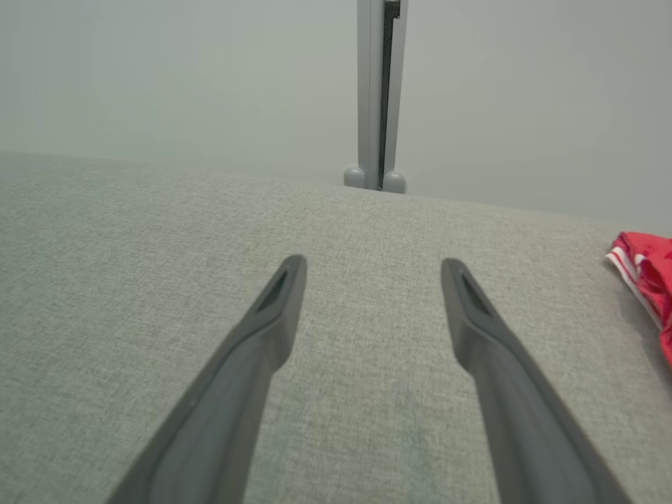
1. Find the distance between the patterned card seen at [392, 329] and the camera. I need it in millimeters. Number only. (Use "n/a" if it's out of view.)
n/a
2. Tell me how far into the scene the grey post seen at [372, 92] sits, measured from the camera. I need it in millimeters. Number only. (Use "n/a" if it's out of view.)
522
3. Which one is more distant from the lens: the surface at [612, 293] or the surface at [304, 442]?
surface at [612, 293]
